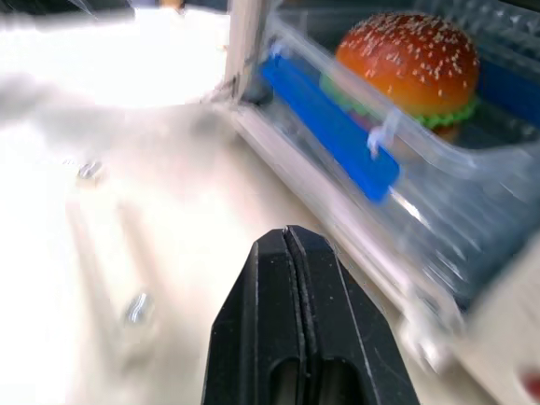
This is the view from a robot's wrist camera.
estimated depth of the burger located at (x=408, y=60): 22.6 cm
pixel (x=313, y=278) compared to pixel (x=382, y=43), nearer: pixel (x=313, y=278)
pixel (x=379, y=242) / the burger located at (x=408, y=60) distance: 11.6 cm
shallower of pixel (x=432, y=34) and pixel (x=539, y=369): pixel (x=539, y=369)
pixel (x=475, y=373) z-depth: 16.1 cm
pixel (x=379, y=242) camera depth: 19.2 cm
